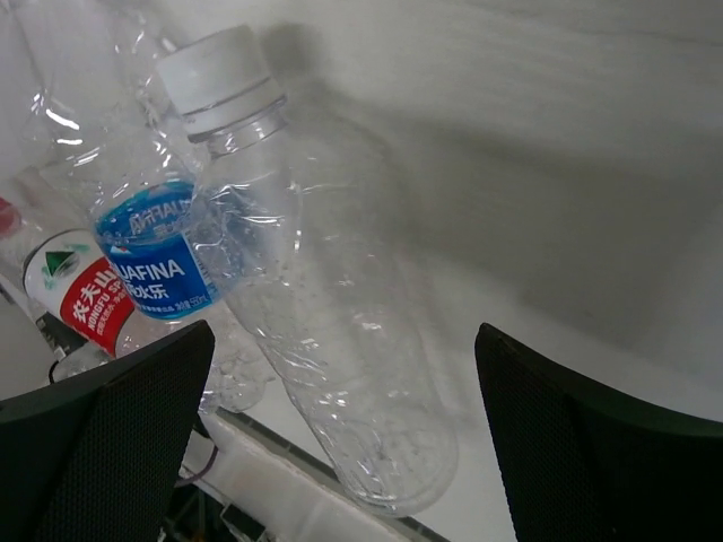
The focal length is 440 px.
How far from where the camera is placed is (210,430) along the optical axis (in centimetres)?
54.8

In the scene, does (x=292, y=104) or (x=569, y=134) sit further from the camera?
(x=292, y=104)

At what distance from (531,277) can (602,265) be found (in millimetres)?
24

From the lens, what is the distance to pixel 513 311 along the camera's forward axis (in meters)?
0.17

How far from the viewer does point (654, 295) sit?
0.442 feet

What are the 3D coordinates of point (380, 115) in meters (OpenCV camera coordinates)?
(0.006, -0.053, 0.145)

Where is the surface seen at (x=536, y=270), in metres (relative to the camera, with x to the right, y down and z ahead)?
(0.060, -0.003, 0.152)

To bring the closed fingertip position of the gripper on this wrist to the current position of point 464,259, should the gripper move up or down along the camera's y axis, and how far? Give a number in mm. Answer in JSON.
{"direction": "up", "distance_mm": 24}

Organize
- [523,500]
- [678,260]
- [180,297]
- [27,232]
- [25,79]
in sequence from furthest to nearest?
[27,232], [25,79], [180,297], [678,260], [523,500]

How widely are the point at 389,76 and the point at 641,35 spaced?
6.6 centimetres

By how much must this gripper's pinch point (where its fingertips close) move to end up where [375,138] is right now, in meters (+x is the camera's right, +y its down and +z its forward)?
(0.011, -0.064, 0.002)

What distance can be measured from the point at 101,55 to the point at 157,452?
184mm

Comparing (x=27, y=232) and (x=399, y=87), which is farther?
(x=27, y=232)

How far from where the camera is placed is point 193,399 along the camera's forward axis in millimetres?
132

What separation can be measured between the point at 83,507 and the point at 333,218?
0.438 feet

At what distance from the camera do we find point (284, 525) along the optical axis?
72.5 centimetres

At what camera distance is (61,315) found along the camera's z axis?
0.30 metres

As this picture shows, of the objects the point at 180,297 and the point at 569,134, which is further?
the point at 180,297

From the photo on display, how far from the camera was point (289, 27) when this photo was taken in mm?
141

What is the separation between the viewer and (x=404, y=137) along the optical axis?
145 mm

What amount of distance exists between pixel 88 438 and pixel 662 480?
94 millimetres

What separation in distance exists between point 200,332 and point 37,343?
845 millimetres

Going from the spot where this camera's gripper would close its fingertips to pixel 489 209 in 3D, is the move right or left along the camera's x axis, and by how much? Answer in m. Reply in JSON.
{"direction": "right", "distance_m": 0.049}

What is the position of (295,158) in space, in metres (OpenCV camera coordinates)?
(-0.027, -0.048, 0.178)

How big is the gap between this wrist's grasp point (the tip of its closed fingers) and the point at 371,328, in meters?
0.07

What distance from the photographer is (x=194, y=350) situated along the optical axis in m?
0.13

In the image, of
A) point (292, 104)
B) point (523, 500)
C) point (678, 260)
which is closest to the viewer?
point (523, 500)
